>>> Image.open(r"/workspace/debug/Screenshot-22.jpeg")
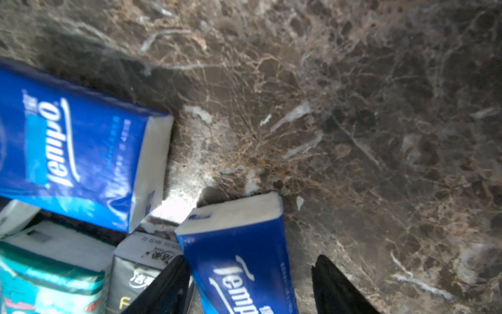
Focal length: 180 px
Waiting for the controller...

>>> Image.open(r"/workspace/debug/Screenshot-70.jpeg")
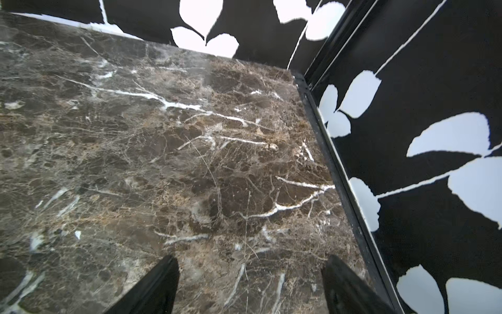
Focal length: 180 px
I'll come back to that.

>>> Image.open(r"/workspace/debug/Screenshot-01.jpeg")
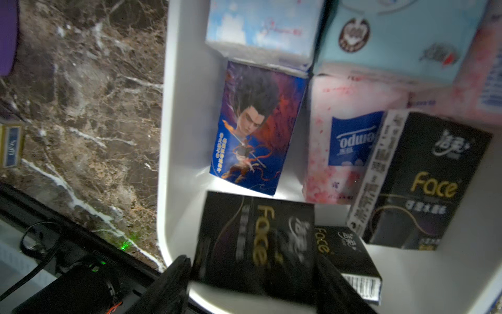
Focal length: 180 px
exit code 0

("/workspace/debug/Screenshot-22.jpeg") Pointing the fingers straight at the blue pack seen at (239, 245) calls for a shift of 0.5 cm left and 2.0 cm up.
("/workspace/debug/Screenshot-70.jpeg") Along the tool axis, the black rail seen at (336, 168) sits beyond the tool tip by 24.4 cm.
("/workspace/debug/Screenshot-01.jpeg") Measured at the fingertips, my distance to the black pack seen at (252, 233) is 2.4 cm.
